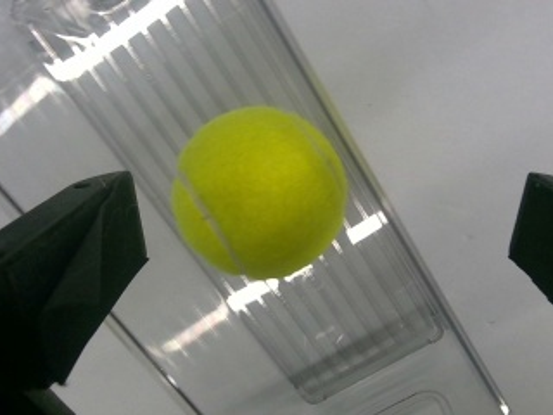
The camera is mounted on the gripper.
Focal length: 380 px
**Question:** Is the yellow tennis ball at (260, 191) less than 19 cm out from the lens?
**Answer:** yes

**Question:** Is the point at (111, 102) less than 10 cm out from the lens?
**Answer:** no

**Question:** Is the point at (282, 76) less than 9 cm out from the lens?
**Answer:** no

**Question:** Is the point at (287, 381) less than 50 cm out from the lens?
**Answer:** yes

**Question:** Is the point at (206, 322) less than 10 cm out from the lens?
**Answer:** no

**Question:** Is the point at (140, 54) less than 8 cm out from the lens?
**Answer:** no

